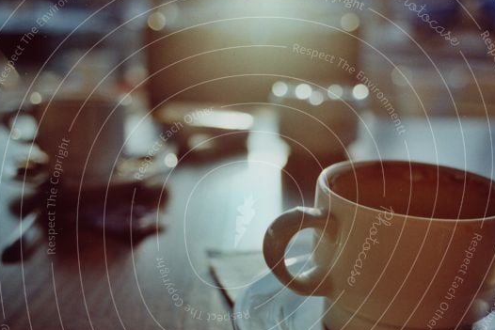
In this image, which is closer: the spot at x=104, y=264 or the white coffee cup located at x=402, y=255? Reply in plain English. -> Out of the spot at x=104, y=264 and the white coffee cup located at x=402, y=255, closest to the camera is the white coffee cup located at x=402, y=255.
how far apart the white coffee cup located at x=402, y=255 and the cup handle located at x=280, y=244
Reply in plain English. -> Going straight from the white coffee cup located at x=402, y=255 to the cup handle located at x=280, y=244 covers 4.9cm.
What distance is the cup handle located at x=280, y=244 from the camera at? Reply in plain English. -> The distance from the camera to the cup handle located at x=280, y=244 is 30.9cm.
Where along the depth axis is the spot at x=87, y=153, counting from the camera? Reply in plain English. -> The spot at x=87, y=153 lies at roughly 49.4cm from the camera.
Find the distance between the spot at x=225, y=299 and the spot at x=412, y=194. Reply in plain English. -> The segment joining the spot at x=225, y=299 and the spot at x=412, y=194 has a length of 10.6cm.
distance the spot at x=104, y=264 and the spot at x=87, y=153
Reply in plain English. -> In the real scene, the spot at x=104, y=264 and the spot at x=87, y=153 are separated by 11.3cm, point to point.
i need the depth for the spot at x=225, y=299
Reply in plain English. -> The camera is separated from the spot at x=225, y=299 by 38.0cm.
